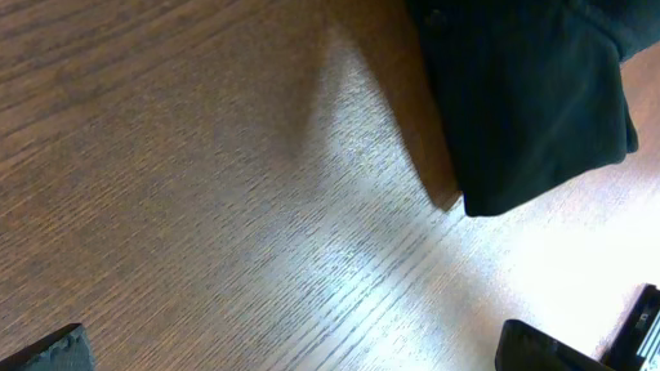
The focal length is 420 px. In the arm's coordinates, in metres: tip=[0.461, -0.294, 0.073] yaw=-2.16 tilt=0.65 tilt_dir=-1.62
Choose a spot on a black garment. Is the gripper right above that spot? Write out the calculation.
Black garment: at (533, 27)
Spot straight below the gripper: (181, 258)
Error right in the image ≈ 0.152 m
Error up in the image ≈ 0.098 m
Image right, in the arm's axes = (cos(yaw), sin(yaw)) = (cos(-2.16), sin(-2.16)) = (-0.556, -0.831)
Image up, in the arm's axes = (-sin(yaw), cos(yaw)) = (0.831, -0.556)
Move = error right * image right + error up * image up = 0.152 * (-0.556, -0.831) + 0.098 * (0.831, -0.556) = (-0.003, -0.181) m
New position = tip + move = (0.461, -0.294) + (-0.003, -0.181) = (0.458, -0.475) m
Length of the move = sqrt((-0.003)^2 + (-0.181)^2) = 0.181 m
Lined up (within 0.02 m)? 0.181 >= 0.02, so no
